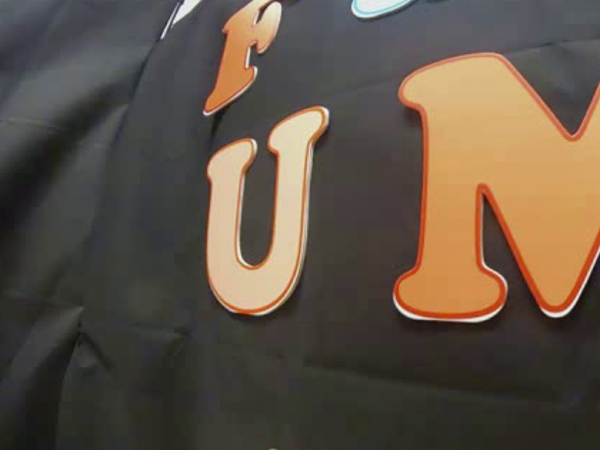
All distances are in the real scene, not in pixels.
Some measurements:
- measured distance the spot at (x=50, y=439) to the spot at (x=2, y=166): 64.7 cm
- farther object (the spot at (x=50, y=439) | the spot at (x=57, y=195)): the spot at (x=57, y=195)
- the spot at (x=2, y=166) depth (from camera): 88.0 cm
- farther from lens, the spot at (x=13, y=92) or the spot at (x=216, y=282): the spot at (x=13, y=92)
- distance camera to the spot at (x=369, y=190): 51.7 cm
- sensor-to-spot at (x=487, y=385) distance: 36.9 cm
